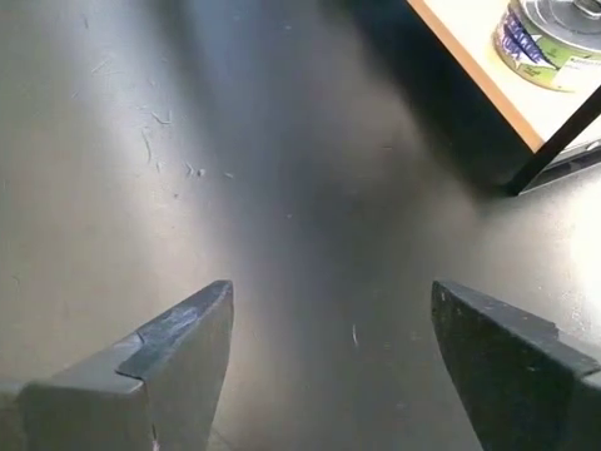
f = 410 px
How far apart, point to point, are pixel column 386, row 297 and pixel column 529, row 77?
a: 171 mm b: 276 mm c: 106 mm
a
For the log: distance between pixel column 348, row 252 and pixel column 552, row 107?
a: 107 mm b: 160 mm c: 240 mm d: 71 mm
b
How far is pixel column 348, row 252 from where the picture was taken?
a: 246 mm b: 87 mm c: 147 mm
a
